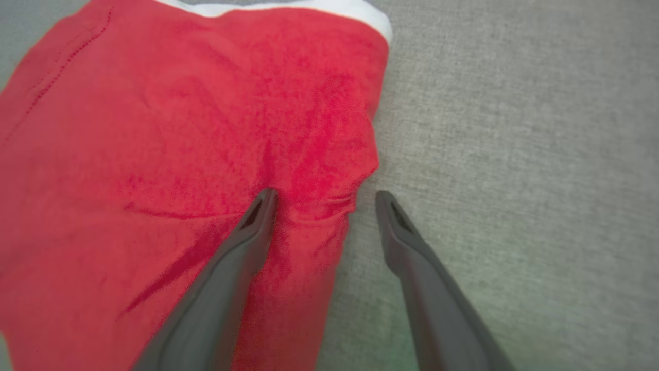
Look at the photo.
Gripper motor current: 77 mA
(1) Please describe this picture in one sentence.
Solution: Two dark gripper fingers are at a wrinkled red cloth with a white edge, which lies on a grey woven surface.
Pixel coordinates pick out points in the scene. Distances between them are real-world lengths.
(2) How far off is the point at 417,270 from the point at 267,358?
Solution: ~2.9 in
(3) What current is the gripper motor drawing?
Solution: The gripper motor is drawing 77 mA.
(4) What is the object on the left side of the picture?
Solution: A red cloth with a white edge.
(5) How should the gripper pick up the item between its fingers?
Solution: Pinch a fold and lift gently.
